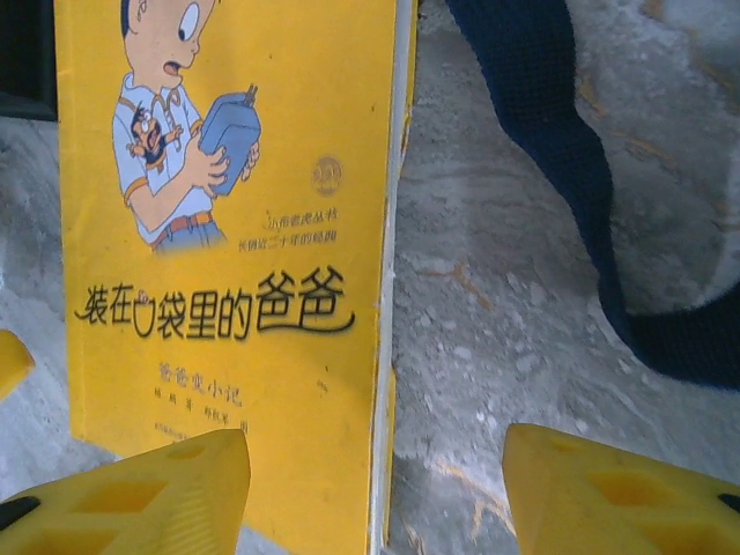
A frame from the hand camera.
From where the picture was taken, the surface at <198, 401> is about 14 cm away.
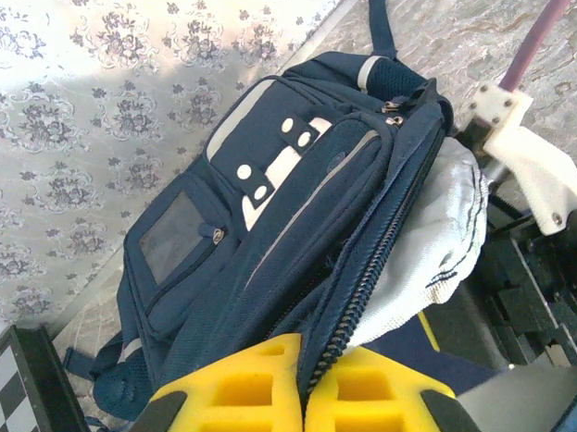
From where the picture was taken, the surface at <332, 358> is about 7 cm away.
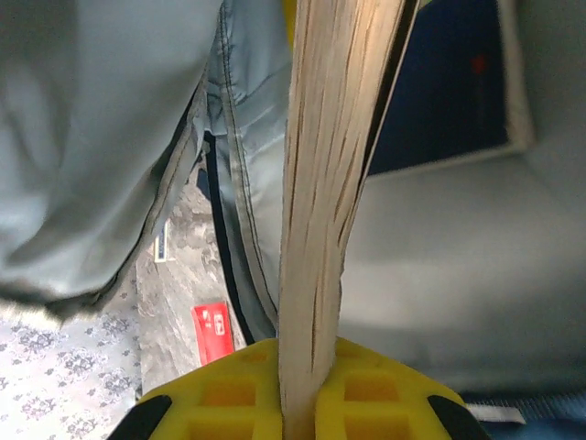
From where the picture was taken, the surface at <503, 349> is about 19 cm away.
